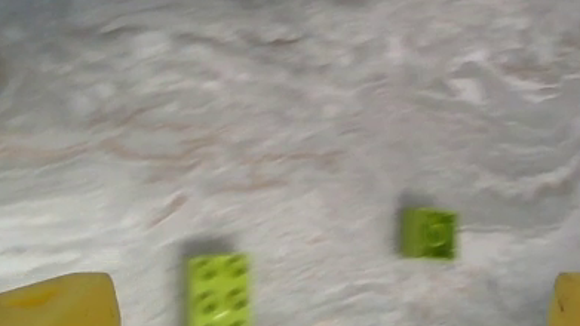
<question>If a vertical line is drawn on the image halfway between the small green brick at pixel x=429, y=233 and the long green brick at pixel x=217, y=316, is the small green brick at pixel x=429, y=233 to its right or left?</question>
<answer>Right.</answer>
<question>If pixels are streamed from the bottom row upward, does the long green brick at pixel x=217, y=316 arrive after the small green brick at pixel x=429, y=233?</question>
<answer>No.</answer>
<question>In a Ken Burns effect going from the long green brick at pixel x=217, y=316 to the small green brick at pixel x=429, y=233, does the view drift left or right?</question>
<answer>Right.</answer>
